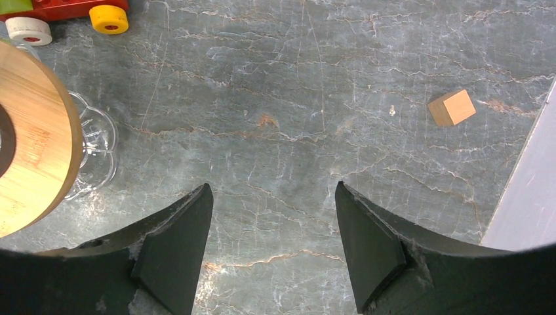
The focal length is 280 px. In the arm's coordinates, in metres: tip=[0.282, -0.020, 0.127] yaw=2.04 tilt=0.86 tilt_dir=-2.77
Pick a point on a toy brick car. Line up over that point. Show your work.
Toy brick car: pixel (25, 14)
Where the gripper would land: (261, 171)
Offset right in the image ~ -0.186 m
Offset up in the image ~ 0.128 m
Image right, in the arm's axes = (cos(yaw), sin(yaw)) = (cos(2.04), sin(2.04)) = (-0.452, 0.892)
Image up, in the arm's axes = (-sin(yaw), cos(yaw)) = (-0.892, -0.452)
Move = offset right * image right + offset up * image up = -0.186 * (-0.452, 0.892) + 0.128 * (-0.892, -0.452) = (-0.030, -0.224) m
Goal = tip + move = (0.282, -0.020) + (-0.030, -0.224) = (0.252, -0.244) m
Distance to move = sqrt((-0.030)**2 + (-0.224)**2) = 0.226 m
Lined up before the move (within 0.02 m)? 0.226 >= 0.02, so no
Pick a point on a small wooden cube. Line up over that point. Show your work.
Small wooden cube: pixel (452, 108)
Where the gripper would land: (261, 171)
Offset right in the image ~ 0.176 m
Offset up in the image ~ 0.059 m
Image right, in the arm's axes = (cos(yaw), sin(yaw)) = (cos(2.04), sin(2.04)) = (-0.452, 0.892)
Image up, in the arm's axes = (-sin(yaw), cos(yaw)) = (-0.892, -0.452)
Move = offset right * image right + offset up * image up = 0.176 * (-0.452, 0.892) + 0.059 * (-0.892, -0.452) = (-0.132, 0.130) m
Goal = tip + move = (0.282, -0.020) + (-0.132, 0.130) = (0.150, 0.110) m
Distance to move = sqrt((-0.132)**2 + 0.130**2) = 0.185 m
Lined up before the move (within 0.02 m)? 0.185 >= 0.02, so no
